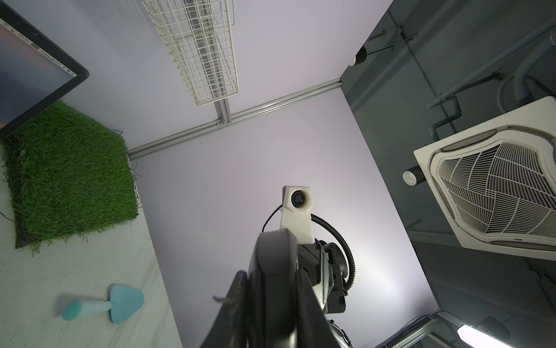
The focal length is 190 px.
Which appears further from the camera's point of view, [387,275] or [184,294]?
[387,275]

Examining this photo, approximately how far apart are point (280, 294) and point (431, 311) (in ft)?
3.583

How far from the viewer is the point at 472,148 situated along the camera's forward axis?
146.3cm

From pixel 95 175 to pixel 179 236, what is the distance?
0.360 metres

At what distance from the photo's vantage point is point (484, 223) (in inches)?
59.83

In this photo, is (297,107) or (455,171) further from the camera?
(455,171)

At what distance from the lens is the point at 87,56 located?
1.247ft

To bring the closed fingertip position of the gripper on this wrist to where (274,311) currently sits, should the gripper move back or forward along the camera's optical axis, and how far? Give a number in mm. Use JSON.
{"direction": "back", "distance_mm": 27}

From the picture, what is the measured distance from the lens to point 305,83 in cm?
82.5

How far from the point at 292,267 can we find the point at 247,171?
0.736 metres

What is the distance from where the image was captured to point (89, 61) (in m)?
0.390

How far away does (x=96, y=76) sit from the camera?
0.428 metres

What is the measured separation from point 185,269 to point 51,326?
0.445 meters

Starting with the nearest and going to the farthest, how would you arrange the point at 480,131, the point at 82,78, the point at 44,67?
the point at 44,67
the point at 82,78
the point at 480,131

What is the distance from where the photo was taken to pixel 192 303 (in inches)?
27.95

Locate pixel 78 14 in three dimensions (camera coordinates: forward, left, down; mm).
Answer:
(318, 319, -241)

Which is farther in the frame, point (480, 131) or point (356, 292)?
point (480, 131)

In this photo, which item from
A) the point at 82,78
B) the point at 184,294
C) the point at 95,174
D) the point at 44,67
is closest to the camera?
the point at 44,67

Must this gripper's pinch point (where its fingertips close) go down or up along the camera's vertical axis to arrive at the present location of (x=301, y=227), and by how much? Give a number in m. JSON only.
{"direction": "down", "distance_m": 0.021}

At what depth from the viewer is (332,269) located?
25.0 centimetres

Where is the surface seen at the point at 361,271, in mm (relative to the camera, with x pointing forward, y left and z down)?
(806, -364, 384)

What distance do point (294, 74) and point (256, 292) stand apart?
767 mm

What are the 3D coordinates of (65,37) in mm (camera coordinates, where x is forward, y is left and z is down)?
(338, 363, -219)

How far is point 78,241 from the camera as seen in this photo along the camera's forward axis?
0.392m

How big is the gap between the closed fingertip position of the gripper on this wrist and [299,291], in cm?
1.6

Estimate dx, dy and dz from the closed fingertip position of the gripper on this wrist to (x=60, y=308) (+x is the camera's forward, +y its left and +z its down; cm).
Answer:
(22.3, 35.0, 16.0)

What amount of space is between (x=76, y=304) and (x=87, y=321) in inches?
2.76
